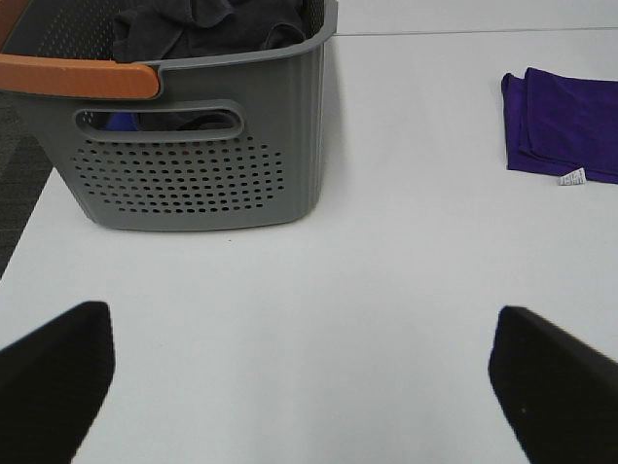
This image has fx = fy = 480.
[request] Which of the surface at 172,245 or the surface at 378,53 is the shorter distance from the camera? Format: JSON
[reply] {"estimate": "surface at 172,245"}
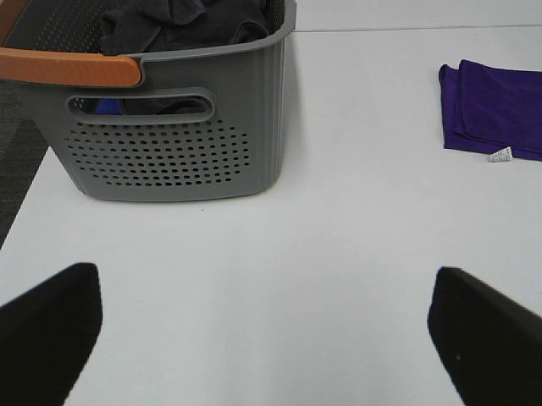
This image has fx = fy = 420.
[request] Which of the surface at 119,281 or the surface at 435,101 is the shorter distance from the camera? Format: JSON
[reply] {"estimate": "surface at 119,281"}
